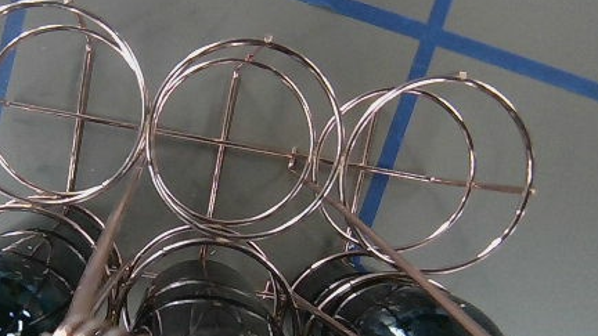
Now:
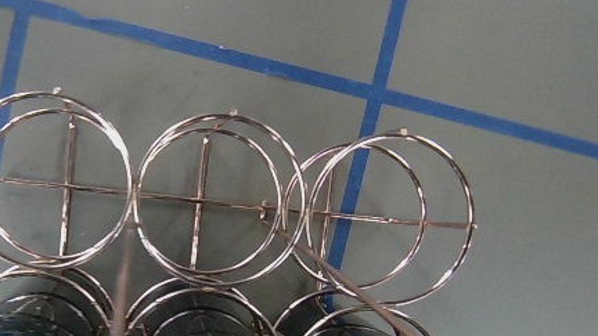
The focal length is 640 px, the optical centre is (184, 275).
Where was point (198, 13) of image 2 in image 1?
out of view
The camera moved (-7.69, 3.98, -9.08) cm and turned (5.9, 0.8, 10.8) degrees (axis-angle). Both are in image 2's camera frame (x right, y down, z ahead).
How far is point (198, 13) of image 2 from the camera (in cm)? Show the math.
Same point in image 1: out of view, so can't triangulate
Depth ≈ 43.2 cm
